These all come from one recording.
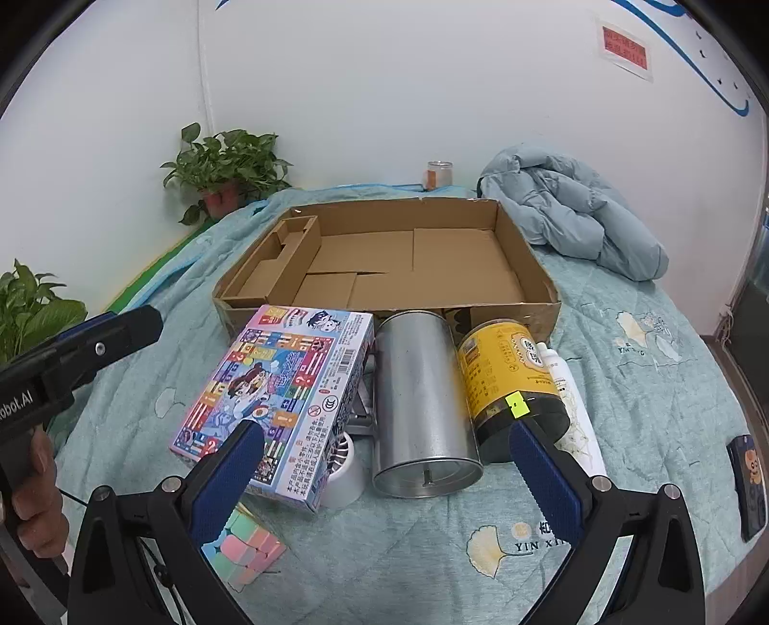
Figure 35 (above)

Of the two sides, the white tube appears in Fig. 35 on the right.
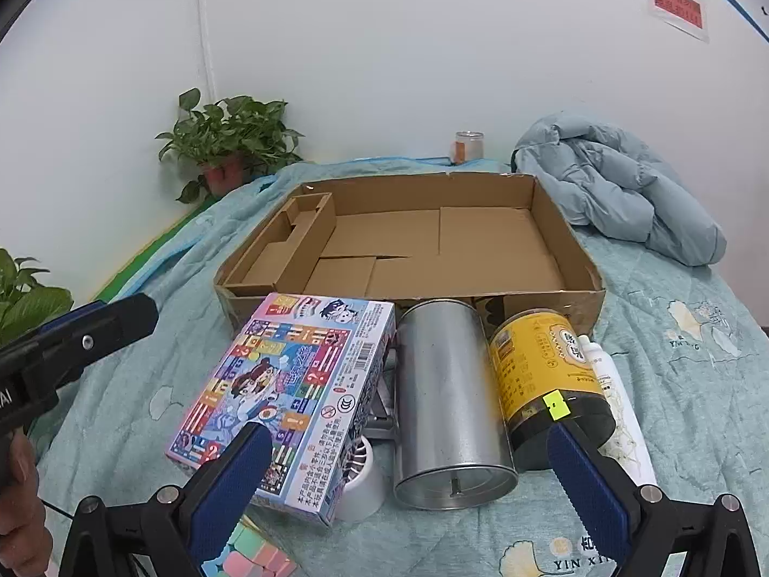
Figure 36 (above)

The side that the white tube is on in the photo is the right.
